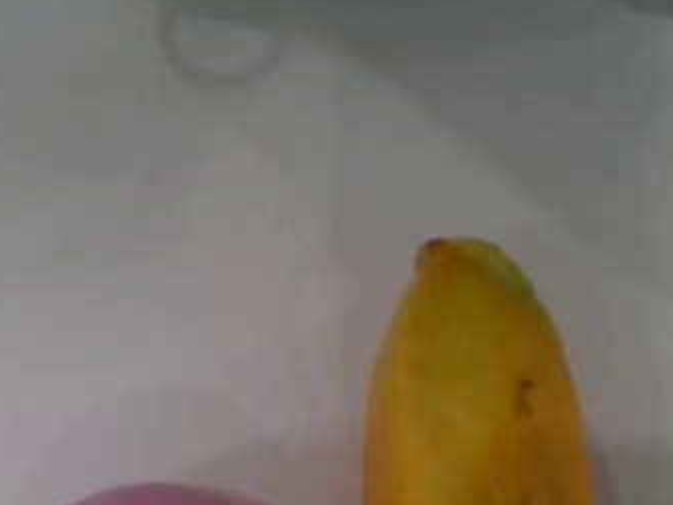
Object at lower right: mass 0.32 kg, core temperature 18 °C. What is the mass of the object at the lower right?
Its mass is given as 0.32 kg.
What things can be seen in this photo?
A yellow banana-like fruit, the rounded edge of a pink object, and a pale surface with a greyer area and a faint ring shape near the top.
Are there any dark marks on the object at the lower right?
Yes, it has a few small dark marks on it.
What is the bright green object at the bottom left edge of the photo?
The object at the bottom left is pink, not bright green, and only its rounded edge shows, so I can't tell what it is.
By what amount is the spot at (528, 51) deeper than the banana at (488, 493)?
9 cm
